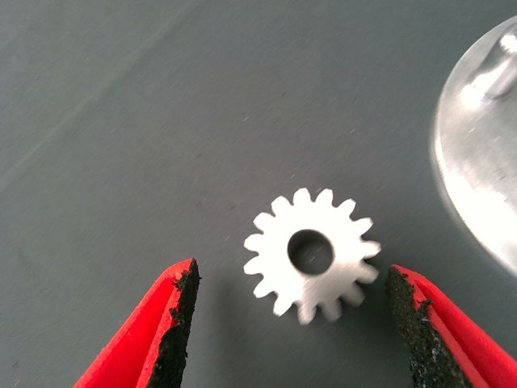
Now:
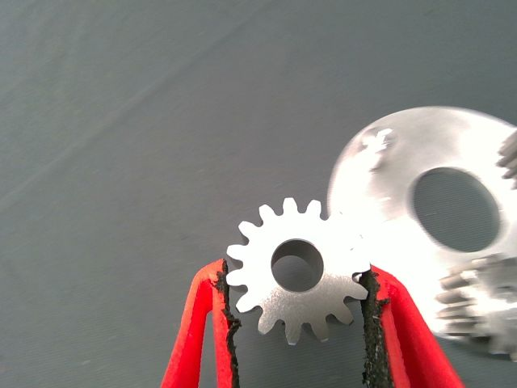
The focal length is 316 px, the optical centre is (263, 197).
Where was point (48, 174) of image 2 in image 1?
[58, 137]
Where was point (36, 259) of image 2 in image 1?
[51, 241]
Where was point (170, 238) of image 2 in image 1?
[213, 208]
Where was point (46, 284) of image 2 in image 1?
[64, 273]
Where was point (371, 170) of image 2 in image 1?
[497, 98]
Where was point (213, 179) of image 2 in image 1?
[264, 128]
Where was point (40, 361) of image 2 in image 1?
[63, 369]
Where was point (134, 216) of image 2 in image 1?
[165, 182]
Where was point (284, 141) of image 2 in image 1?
[357, 72]
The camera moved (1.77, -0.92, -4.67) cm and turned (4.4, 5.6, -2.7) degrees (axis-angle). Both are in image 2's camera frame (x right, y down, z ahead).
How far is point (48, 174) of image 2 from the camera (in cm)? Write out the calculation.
Same point in image 1: (58, 137)
Lens distortion: small
With the camera's turn undone = (58, 137) rotated by (-4.4, -5.6, 2.7) degrees = (17, 148)
Disparity in x = 17 − 48 = -31 px
Pixels from centre = 17 − 263 = -246 px
Depth = (focal length × move right − pixels from centre × move ahead) / disparity = (316 × 1.77 − (-246) × (-4.67)) / (-31) = (559.32 − 1148.82) / (-31) = -589.5 / (-31) = 19.0 cm
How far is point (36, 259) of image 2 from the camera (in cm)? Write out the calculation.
Same point in image 1: (51, 241)
Lens distortion: small
With the camera's turn undone = (51, 241) rotated by (-4.4, -5.6, 2.7) degrees = (-3, 259)
Disparity in x = -3 − 36 = -39 px
Pixels from centre = -3 − 263 = -266 px
Depth = (focal length × move right − pixels from centre × move ahead) / disparity = (316 × 1.77 − (-266) × (-4.67)) / (-39) = (559.32 − 1242.22) / (-39) = -682.9 / (-39) = 17.5 cm
